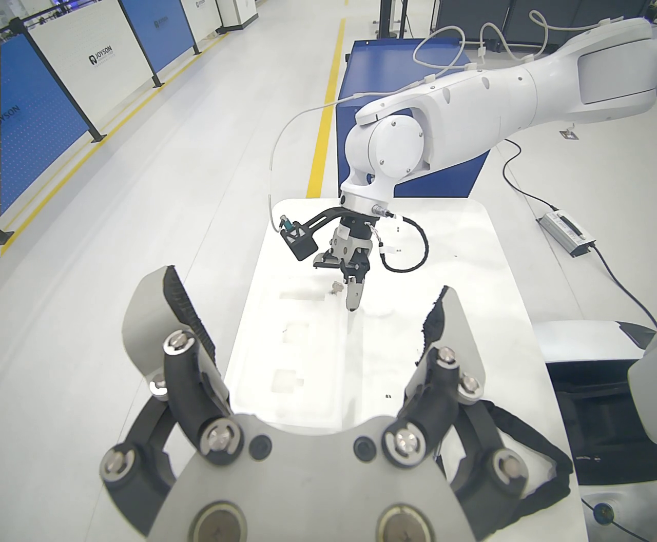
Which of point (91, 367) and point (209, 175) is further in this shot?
point (209, 175)

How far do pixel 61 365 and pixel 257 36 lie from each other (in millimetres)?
5717

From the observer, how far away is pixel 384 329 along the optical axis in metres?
0.50

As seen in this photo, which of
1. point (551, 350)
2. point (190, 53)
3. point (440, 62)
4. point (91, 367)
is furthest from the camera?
point (190, 53)

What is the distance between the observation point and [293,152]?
1967 mm

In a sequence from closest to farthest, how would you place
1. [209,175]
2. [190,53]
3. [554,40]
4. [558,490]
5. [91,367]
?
[558,490]
[91,367]
[209,175]
[554,40]
[190,53]

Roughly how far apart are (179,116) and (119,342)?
2.60 meters

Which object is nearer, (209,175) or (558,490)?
(558,490)

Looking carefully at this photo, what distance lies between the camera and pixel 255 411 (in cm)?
40.3

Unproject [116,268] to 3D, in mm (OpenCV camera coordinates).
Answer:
(-1238, -48, 1484)

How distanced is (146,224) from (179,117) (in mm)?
1686

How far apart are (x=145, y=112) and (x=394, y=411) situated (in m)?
3.98

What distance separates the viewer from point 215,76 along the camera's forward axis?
10.533ft

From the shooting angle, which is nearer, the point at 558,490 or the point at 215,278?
the point at 558,490

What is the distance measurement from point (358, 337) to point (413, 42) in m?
1.13

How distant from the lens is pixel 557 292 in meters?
1.11

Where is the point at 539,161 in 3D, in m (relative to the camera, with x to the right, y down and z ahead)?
(1.612, -0.818, 1.644)

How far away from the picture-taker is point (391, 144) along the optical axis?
304mm

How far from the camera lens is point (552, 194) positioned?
1462 millimetres

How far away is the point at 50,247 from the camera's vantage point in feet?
5.48

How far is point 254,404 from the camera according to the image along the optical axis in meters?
0.41

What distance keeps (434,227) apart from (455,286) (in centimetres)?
17.8

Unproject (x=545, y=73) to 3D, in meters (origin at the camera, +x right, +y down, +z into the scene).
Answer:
(0.277, -0.242, 0.260)
